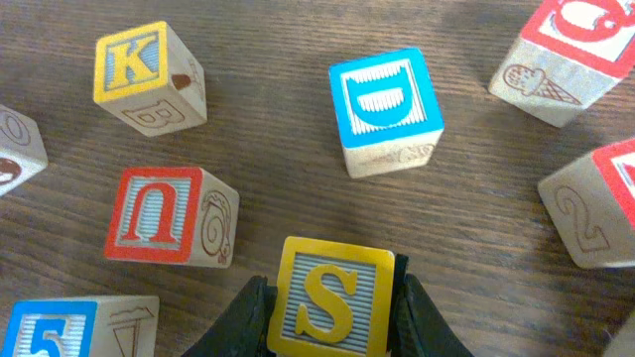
If the camera were centred on the wooden cube near (x=175, y=214) and should pan to centre the wooden block near (x=384, y=99), which pan direction would be an error, right or left?
=> Left
After swapping the wooden cube near (x=175, y=214) with the wooden block near (x=384, y=99), is the wooden cube near (x=175, y=214) on the left or right side of the wooden block near (x=384, y=99), as seen by the camera?
=> Right
